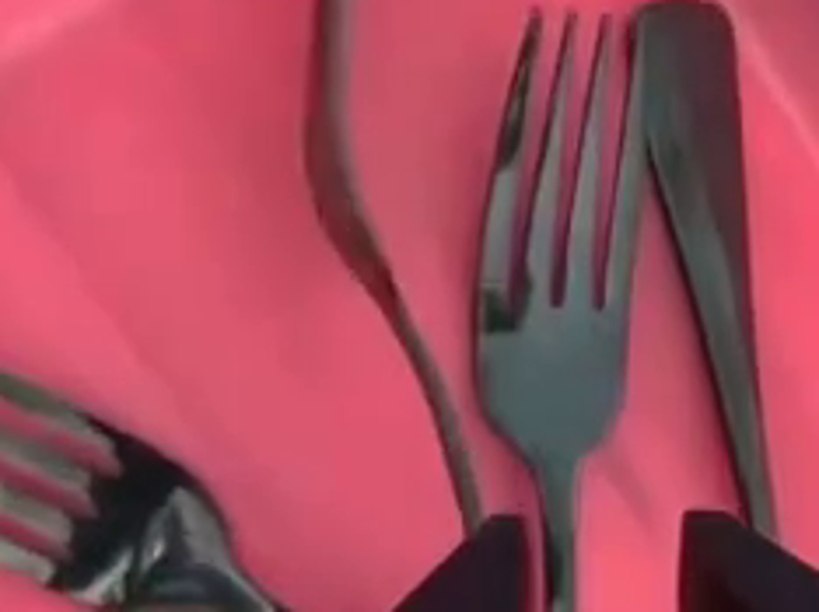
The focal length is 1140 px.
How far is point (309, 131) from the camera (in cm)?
17.6
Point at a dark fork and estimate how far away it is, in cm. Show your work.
Pixel: (71, 505)
Edges: (3, 565), (71, 404)
Span in the image = √((71 - 3)² + (565 - 404)²) = 175 px
Physical span ≈ 2.5 cm
Distance from the camera = focal length × physical span / span in the image = 1140 × 2.5 / 175 = 16.3 cm
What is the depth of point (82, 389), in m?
0.166
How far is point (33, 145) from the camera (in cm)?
16.4
